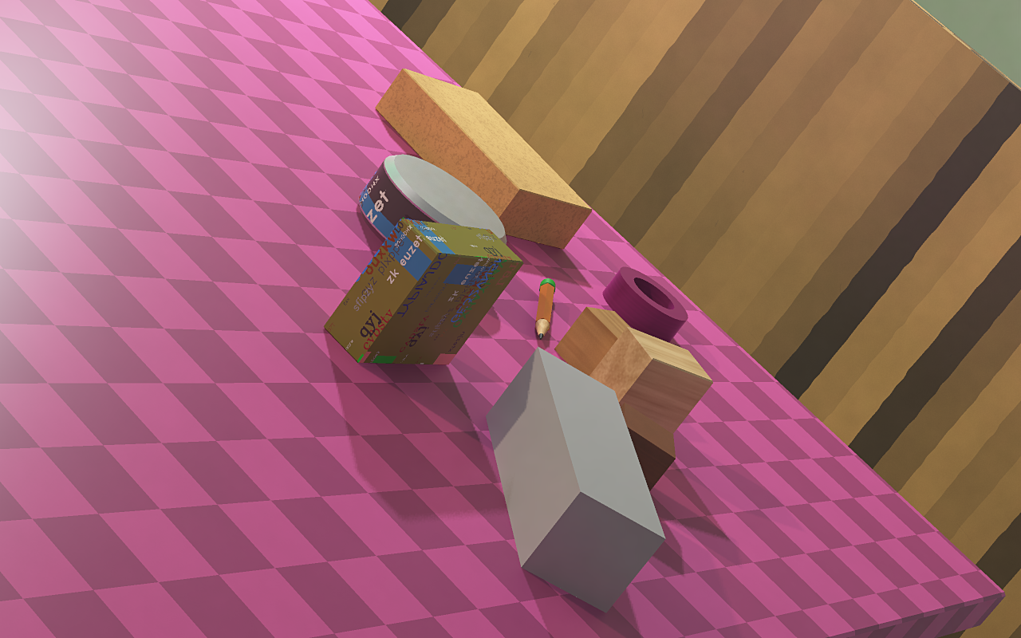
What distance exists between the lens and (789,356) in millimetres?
1867

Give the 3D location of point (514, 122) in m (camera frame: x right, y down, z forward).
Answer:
(0.004, -0.166, 1.994)

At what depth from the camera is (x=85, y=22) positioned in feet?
4.345

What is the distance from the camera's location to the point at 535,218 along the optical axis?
58.64 inches

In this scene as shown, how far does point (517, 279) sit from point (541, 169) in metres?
0.129

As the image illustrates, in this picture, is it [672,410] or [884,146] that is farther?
[884,146]

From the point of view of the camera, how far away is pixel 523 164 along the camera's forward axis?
1.510m

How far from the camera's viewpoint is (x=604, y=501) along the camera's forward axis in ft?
3.505

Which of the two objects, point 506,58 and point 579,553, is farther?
point 506,58

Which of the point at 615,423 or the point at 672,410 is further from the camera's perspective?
the point at 672,410

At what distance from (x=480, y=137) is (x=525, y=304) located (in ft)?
0.506

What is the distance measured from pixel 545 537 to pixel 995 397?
0.799 metres

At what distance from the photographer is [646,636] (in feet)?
3.599

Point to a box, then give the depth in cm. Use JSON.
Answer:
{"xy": [423, 293], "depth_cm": 115.3}

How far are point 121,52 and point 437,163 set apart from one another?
252mm

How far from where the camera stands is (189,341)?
1.055m

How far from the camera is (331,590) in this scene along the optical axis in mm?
941

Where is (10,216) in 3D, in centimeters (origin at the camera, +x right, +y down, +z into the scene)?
(-22.2, -4.6, 104.7)
